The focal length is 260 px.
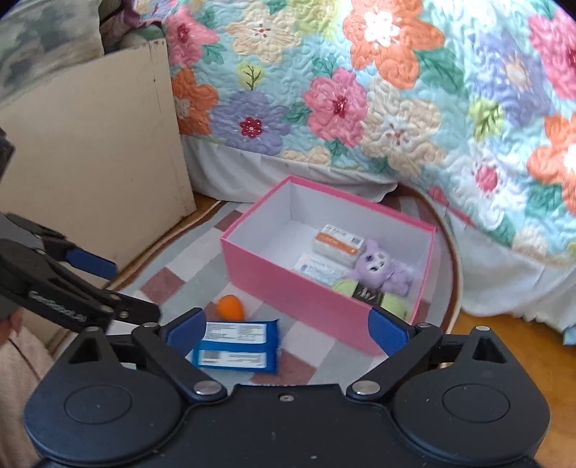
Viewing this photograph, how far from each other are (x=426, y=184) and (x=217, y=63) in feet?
1.43

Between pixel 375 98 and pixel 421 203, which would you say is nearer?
pixel 375 98

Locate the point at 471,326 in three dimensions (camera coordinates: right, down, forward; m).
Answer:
(0.340, 0.141, 0.393)

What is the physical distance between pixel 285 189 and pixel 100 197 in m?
0.34

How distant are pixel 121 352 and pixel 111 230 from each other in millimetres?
436

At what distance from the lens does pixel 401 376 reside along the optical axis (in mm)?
60

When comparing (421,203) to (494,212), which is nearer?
(494,212)

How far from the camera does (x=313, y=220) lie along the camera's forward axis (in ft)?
1.77

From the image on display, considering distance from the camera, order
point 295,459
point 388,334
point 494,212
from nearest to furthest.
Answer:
point 295,459, point 388,334, point 494,212

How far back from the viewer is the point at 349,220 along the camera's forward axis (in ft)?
1.60

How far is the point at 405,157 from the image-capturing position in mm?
385

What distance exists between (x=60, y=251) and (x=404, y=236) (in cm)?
48.4

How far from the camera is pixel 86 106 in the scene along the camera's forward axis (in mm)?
274

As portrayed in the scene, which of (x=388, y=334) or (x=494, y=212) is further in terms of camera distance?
(x=494, y=212)

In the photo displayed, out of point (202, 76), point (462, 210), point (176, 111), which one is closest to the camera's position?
point (462, 210)

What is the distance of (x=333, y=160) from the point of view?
20.01 inches

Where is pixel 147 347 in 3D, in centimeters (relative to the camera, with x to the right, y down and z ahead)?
(-4.3, 3.1, 7.2)

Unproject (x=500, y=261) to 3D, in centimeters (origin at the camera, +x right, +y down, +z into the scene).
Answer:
(34.9, 2.0, 33.3)

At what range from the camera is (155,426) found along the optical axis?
0.136 feet

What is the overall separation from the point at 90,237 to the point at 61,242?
0.26m

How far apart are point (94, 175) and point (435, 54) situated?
54.4 centimetres

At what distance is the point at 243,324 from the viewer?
372mm

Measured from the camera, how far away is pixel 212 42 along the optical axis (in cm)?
38.7
